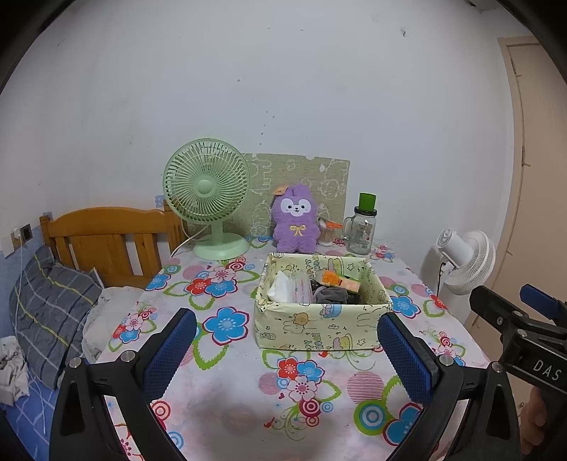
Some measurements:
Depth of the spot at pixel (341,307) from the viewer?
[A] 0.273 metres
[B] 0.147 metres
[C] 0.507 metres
[A] 0.273 metres
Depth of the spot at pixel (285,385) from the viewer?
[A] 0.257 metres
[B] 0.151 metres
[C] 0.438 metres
[A] 0.257 metres
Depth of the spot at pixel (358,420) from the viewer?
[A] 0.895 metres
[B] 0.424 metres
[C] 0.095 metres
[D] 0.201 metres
[D] 0.201 metres
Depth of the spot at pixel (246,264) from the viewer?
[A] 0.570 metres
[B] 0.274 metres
[A] 0.570 metres
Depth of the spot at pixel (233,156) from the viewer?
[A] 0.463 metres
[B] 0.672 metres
[A] 0.463 metres
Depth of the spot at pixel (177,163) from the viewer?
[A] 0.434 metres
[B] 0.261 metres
[A] 0.434 metres
